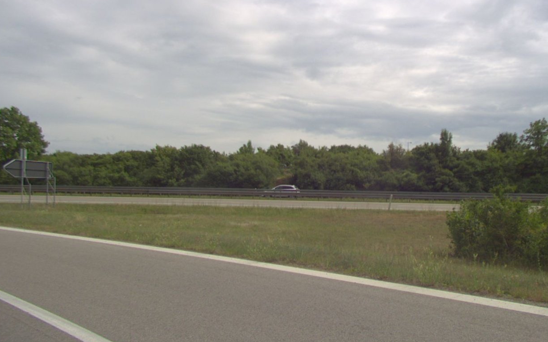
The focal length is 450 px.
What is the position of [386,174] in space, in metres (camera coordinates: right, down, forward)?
(15.12, 0.45, 58.29)

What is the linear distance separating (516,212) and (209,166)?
5090cm

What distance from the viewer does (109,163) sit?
221 feet

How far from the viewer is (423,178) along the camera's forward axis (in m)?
55.9

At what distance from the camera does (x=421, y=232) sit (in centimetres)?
2025

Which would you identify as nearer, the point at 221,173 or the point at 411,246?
the point at 411,246

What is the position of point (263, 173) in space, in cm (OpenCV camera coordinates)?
(-131, 34, 6199)

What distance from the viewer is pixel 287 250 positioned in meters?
10.1

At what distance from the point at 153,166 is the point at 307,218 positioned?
156ft

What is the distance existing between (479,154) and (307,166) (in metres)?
23.7

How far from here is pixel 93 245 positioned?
11278mm

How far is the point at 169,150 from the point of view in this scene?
2732 inches

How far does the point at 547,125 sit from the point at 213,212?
48.7 meters

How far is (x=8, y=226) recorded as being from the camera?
647 inches

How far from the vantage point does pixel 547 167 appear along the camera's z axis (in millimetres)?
54026

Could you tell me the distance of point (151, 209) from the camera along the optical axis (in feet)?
94.6

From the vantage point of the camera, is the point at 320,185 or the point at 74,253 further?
the point at 320,185

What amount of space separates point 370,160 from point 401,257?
170 ft

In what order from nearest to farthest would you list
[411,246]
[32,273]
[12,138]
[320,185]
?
[32,273]
[411,246]
[320,185]
[12,138]

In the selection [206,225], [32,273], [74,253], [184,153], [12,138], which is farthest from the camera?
[12,138]

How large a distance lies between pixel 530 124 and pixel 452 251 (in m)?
52.0

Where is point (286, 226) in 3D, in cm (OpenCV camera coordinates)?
(60, 243, 1989)
